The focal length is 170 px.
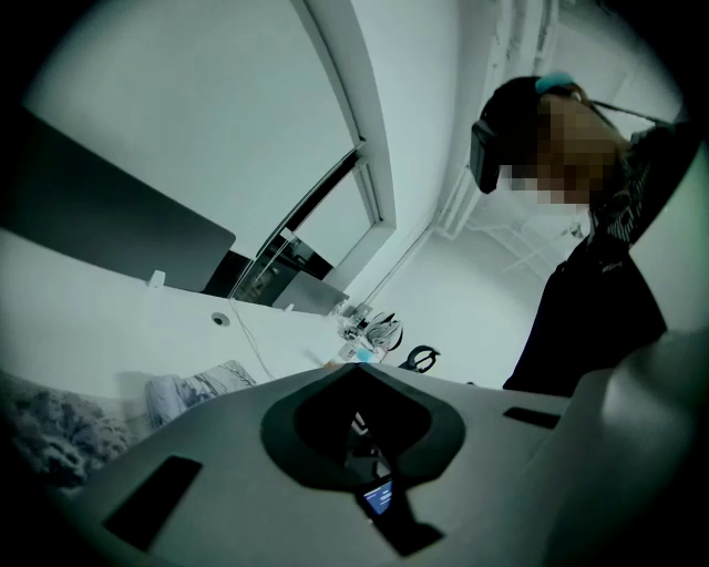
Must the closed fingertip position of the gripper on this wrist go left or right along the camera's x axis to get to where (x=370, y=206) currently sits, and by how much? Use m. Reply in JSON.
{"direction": "right", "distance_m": 0.131}

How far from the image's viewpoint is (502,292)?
7.479 ft

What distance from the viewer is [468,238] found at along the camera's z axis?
2.591 meters

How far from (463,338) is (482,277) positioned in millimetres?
1066

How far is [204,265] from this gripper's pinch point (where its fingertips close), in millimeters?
557

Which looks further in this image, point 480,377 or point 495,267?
point 495,267

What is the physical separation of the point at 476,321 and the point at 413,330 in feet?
3.475

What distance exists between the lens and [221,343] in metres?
0.385

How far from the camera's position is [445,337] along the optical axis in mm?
2386

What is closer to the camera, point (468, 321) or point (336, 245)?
point (336, 245)

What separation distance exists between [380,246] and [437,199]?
130.6cm

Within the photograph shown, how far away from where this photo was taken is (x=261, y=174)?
52.6 cm

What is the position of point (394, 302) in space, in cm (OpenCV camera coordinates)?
(66.8, 32.4, 267.5)

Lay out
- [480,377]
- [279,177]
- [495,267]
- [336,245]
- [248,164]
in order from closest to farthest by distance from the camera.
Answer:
[248,164]
[279,177]
[336,245]
[480,377]
[495,267]

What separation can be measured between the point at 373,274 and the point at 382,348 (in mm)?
865

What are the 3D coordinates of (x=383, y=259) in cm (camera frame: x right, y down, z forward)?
(32.9, -25.9, 181.6)

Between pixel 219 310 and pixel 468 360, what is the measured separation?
3080 mm

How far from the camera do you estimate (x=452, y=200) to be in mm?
1911

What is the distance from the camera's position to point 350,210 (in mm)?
1177

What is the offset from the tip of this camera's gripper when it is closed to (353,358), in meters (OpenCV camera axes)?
(-0.008, 0.421, 0.891)

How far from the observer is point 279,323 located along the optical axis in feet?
2.404

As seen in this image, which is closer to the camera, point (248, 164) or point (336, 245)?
point (248, 164)

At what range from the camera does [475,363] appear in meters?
2.180

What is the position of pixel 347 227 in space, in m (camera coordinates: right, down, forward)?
(-0.053, -0.440, 1.283)

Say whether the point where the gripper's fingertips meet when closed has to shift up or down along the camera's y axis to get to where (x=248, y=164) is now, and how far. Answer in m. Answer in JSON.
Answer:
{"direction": "up", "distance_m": 0.476}

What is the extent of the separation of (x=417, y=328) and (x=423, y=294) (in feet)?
1.849

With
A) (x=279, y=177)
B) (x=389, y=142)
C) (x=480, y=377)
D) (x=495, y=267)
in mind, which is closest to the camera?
(x=279, y=177)
